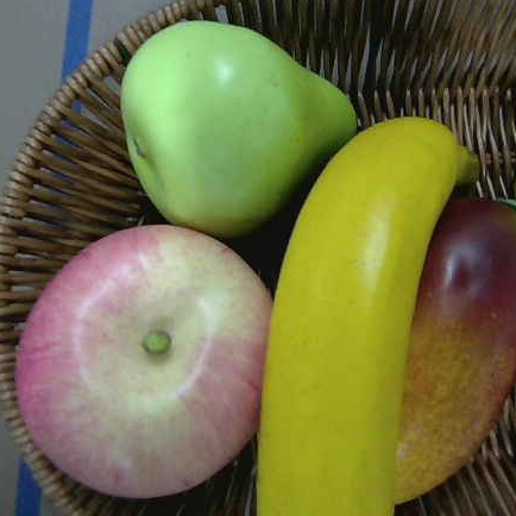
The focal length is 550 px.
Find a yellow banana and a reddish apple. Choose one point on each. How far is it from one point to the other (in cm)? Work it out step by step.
Yellow banana: pixel (354, 259), depth ≈ 15.1 cm
Reddish apple: pixel (143, 348), depth ≈ 15.2 cm
Gap in the image plane ≈ 6.4 cm
Depth gap = 15.2 − 15.1 = 0.1 cm
Distance = √(gap in the image plane² + depth gap²) = √(6.4² + 0.1²) = 6.4 cm
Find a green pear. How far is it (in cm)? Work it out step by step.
Pixel: (230, 123)
Edges: (142, 45), (292, 193)
Size in the image = √((292 − 142)² + (193 − 45)²) = 211 px
Actual size ≈ 6.7 cm
Distance = focal length × actual size ÷ size in the image = 550 × 6.7 ÷ 211 = 17.5 cm
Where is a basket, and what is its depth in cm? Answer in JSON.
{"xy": [459, 46], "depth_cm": 22.4}
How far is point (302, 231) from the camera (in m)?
0.164
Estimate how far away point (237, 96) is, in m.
0.162
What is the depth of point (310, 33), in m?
0.215
